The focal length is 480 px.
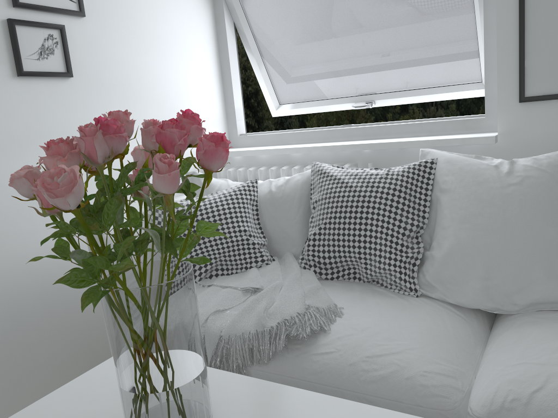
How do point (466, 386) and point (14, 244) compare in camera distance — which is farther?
point (14, 244)

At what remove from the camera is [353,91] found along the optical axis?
2.71 metres

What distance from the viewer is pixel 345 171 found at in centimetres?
189

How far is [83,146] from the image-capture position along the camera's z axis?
0.70 meters

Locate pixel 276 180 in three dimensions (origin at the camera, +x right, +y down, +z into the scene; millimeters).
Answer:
(-13, -120, 2066)

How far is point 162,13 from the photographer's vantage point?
2298mm

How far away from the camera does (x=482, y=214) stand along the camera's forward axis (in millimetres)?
1517

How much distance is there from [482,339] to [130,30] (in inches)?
73.4

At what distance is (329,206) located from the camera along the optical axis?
1817mm

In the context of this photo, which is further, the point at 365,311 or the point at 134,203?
the point at 134,203

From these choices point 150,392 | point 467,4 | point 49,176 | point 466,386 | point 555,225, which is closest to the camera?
point 49,176

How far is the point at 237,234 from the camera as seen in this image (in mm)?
1862

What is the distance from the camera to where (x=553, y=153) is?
1.54 meters

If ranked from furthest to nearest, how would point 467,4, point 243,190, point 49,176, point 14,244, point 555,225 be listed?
1. point 467,4
2. point 243,190
3. point 14,244
4. point 555,225
5. point 49,176

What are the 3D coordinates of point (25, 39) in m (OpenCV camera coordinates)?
(-0.90, -0.60, 1.72)

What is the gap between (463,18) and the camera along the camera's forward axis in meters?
2.22

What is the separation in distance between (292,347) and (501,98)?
1.27m

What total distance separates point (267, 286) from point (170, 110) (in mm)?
1126

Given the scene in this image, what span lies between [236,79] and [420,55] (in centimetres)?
99

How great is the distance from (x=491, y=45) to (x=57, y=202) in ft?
6.29

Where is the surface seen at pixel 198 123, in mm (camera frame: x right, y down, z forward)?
(-143, -152, 860)

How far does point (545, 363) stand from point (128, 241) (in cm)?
101

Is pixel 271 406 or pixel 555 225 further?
pixel 555 225
